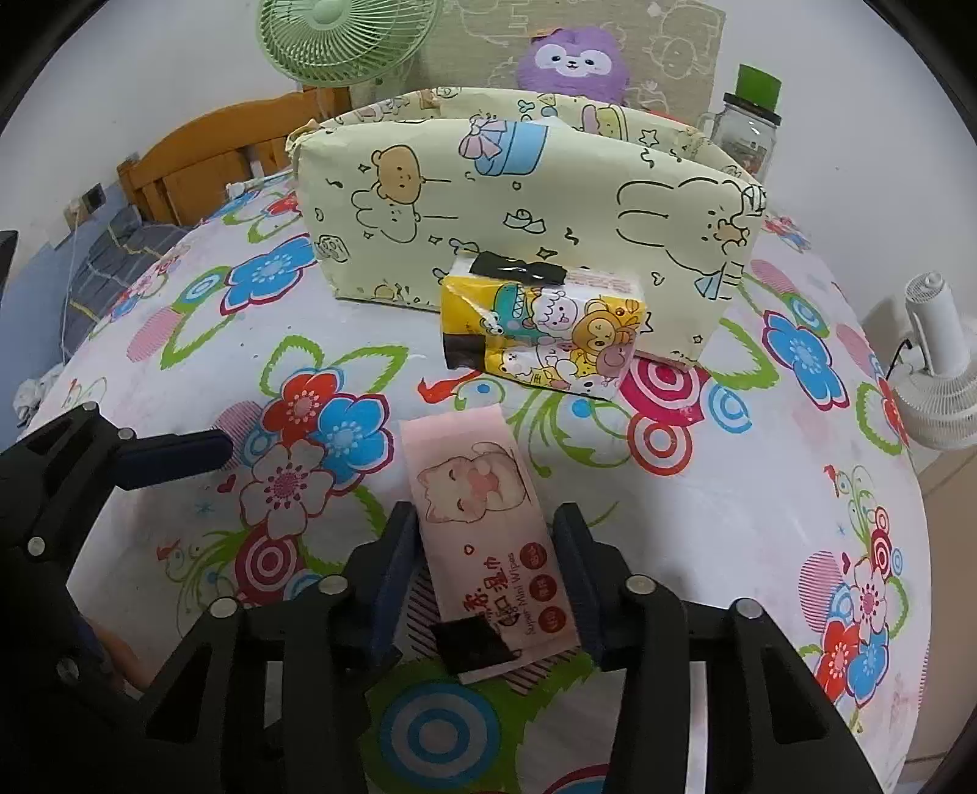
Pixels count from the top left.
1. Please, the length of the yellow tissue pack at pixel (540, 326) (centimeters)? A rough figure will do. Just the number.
7
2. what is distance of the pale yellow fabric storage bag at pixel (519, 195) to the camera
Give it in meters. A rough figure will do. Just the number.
0.11
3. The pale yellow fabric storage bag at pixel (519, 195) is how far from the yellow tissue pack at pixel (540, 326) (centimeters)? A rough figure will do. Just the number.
5
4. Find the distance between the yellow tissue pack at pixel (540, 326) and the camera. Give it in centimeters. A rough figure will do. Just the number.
13
